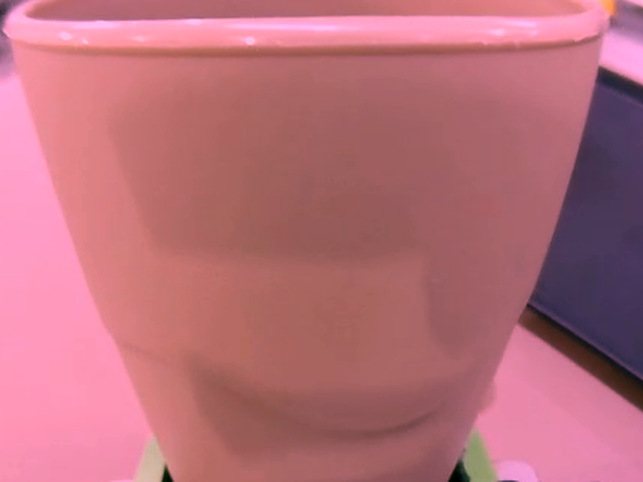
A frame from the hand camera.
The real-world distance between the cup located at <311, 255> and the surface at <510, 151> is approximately 0.9 inches.
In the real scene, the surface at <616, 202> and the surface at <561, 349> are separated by 4.7 inches, point to point.
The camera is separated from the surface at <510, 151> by 2.1 inches.
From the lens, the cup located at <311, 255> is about 2.2 inches away.
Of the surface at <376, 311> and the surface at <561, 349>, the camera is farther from the surface at <561, 349>.
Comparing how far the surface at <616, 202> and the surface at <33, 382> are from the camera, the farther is the surface at <616, 202>.
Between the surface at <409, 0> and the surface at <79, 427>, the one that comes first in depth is the surface at <409, 0>.
